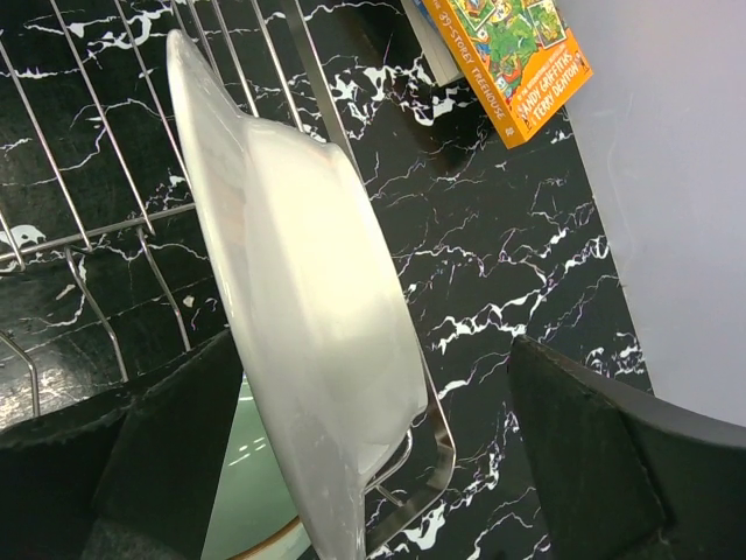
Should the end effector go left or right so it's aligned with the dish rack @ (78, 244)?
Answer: left
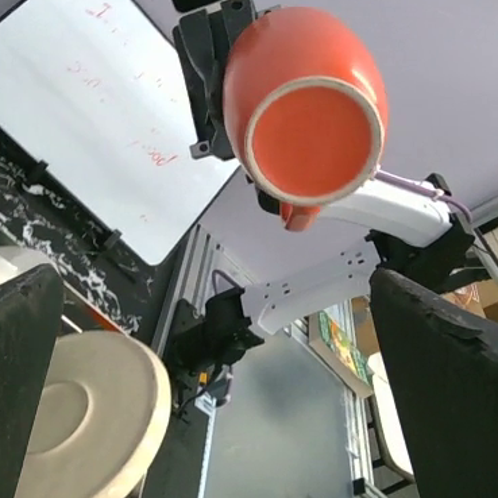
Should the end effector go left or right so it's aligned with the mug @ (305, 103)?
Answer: right
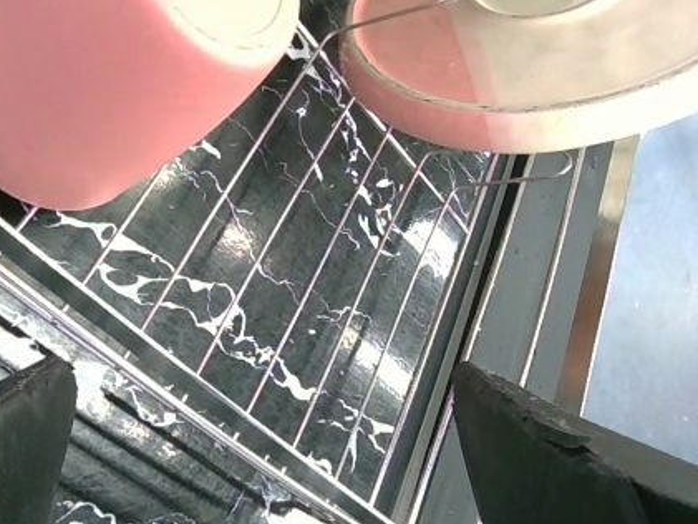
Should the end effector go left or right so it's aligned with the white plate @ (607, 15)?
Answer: right
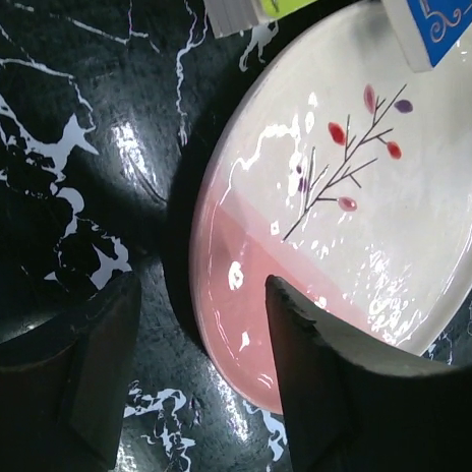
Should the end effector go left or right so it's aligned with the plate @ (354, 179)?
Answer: right
